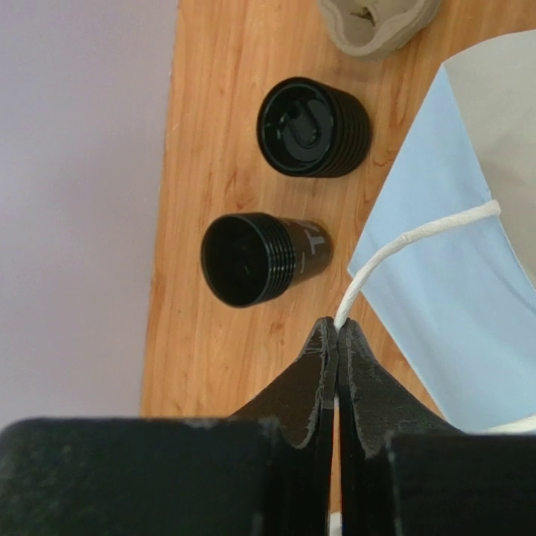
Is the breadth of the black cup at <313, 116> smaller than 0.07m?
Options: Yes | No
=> No
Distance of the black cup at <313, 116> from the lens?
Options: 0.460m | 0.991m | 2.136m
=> 0.460m
